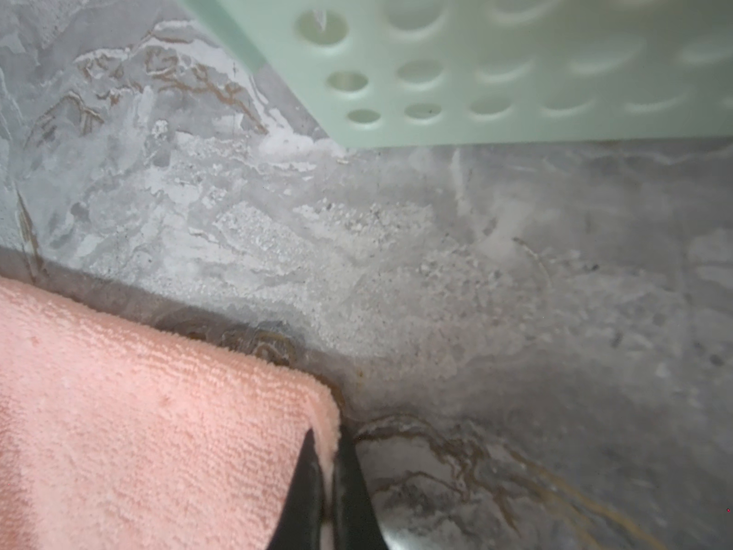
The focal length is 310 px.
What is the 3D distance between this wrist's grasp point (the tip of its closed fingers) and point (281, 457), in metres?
0.017

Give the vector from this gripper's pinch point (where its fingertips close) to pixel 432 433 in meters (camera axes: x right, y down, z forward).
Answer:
(0.033, -0.005, 0.002)

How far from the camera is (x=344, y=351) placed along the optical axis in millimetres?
102

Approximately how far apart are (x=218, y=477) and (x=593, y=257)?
0.133m

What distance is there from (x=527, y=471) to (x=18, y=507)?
21.1cm

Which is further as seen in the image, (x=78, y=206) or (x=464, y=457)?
(x=78, y=206)

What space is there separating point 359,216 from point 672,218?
0.079 m

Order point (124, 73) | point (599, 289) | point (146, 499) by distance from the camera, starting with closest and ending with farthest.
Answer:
point (599, 289)
point (146, 499)
point (124, 73)

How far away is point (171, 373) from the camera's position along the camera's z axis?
109mm

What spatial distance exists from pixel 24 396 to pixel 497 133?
218 millimetres

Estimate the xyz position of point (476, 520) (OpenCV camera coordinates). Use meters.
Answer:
(0.030, 0.065, 0.092)

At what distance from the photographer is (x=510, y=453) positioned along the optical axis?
9.2cm

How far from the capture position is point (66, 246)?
13.5 cm

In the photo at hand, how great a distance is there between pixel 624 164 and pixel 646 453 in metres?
0.067

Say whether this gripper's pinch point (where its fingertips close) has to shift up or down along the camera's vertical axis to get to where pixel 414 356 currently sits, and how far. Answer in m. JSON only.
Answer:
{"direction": "up", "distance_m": 0.026}

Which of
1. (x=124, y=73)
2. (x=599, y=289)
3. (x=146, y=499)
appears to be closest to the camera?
(x=599, y=289)

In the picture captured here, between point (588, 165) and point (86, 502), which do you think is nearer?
point (588, 165)

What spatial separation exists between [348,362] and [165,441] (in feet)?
0.257

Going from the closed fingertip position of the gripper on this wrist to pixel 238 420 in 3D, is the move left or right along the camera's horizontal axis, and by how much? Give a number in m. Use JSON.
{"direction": "left", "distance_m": 0.031}

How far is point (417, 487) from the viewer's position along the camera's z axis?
0.315 feet

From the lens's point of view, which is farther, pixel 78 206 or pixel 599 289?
pixel 78 206

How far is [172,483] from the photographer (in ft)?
0.354

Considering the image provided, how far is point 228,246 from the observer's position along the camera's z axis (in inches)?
4.48

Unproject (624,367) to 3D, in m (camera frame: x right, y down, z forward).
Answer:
(0.064, 0.022, 0.087)

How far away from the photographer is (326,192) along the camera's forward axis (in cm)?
10.6

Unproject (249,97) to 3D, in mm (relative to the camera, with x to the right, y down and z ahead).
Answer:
(-46, -65, 114)

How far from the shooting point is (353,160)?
104mm
